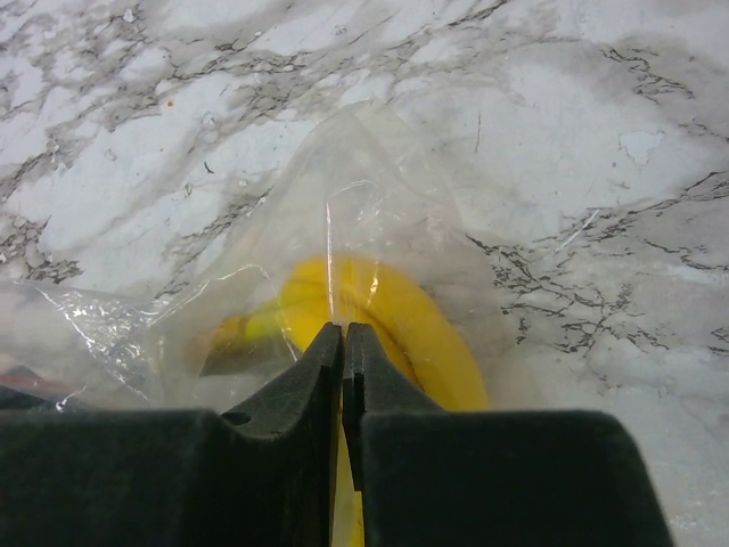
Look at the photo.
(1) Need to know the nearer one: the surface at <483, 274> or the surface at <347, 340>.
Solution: the surface at <347, 340>
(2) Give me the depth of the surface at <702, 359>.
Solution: 171 mm
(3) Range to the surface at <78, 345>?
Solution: 291 mm
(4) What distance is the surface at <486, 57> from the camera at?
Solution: 216 mm
